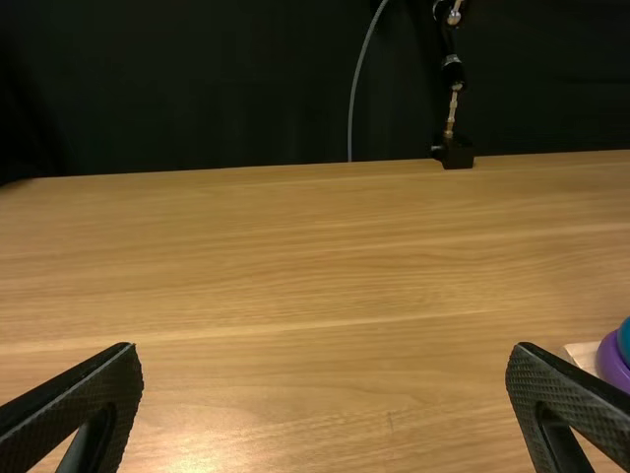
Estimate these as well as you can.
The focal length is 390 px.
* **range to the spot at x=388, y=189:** 20.9 inches
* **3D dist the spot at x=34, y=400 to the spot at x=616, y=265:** 18.2 inches
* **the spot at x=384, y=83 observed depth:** 25.2 inches
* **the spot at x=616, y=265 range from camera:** 14.7 inches
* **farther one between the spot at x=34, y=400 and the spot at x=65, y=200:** the spot at x=65, y=200
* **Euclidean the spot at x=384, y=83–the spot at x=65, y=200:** 20.1 inches
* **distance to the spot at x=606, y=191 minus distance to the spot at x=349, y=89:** -5.1 inches
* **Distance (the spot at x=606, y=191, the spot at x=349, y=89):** 15.9 inches
